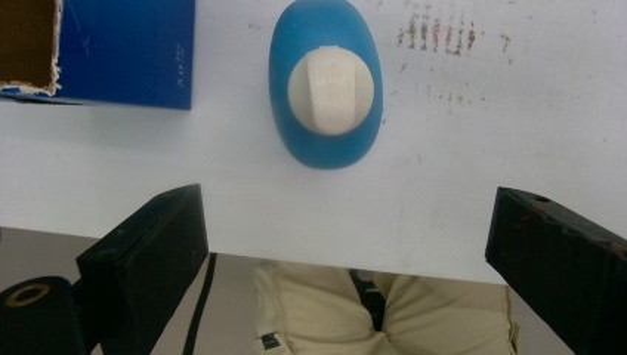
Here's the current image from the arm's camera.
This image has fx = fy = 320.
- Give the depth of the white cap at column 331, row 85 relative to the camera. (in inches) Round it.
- The distance between the lens and the white cap at column 331, row 85 is 4 inches.
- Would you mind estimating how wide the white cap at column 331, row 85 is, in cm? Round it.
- For the white cap at column 331, row 85, the width is 3 centimeters.
